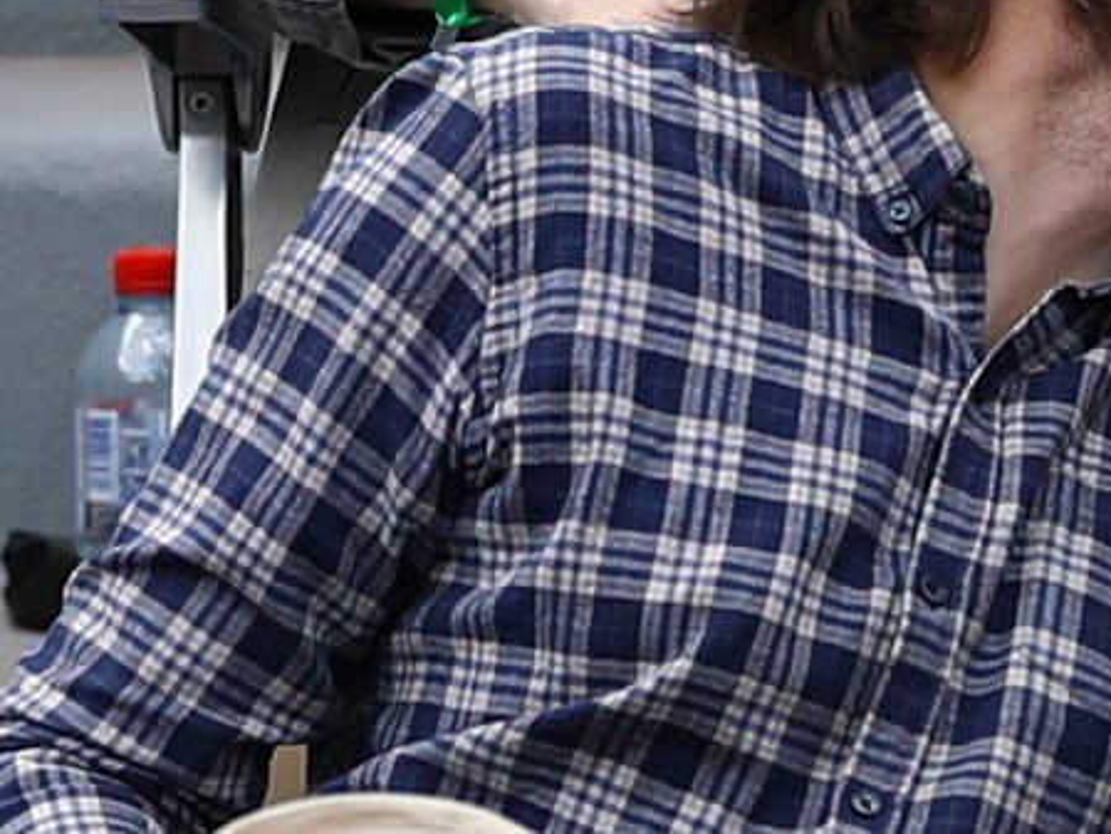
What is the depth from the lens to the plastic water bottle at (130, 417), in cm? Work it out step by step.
Edges: (121, 248), (105, 538)
Real size across the view ≈ 14.6 cm
Size in the image = √((121 - 105)² + (538 - 248)²) = 290 px
Focal length ≈ 17570 px
Depth = focal length × real size / size in the image = 17570 × 14.6 / 290 = 884.6 cm
